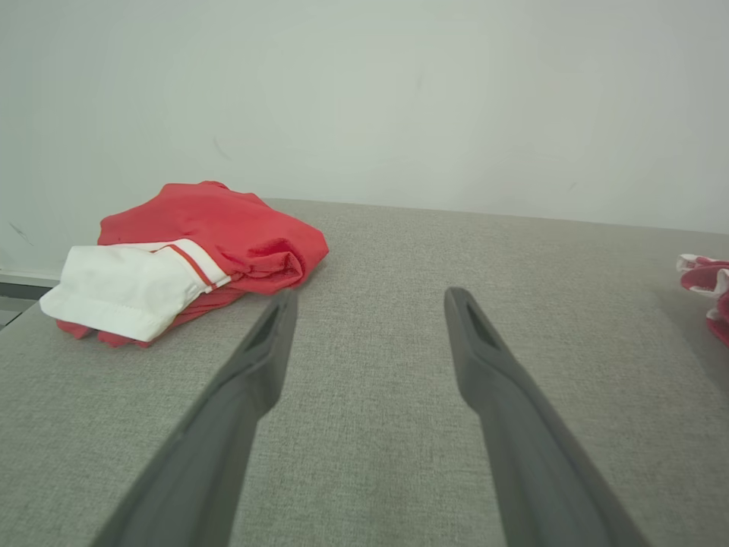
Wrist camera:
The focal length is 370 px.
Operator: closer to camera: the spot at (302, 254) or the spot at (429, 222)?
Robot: The spot at (302, 254)
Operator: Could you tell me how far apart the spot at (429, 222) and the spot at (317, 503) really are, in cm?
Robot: 31.7 cm
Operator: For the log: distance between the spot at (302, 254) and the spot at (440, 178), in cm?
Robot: 40.4 cm
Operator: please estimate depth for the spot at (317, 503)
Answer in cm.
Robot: 16.8 cm
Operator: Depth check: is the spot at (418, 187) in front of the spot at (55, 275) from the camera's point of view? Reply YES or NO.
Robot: YES
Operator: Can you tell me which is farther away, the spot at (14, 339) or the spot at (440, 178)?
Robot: The spot at (440, 178)
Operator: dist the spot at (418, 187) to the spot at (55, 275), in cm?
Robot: 79.2 cm
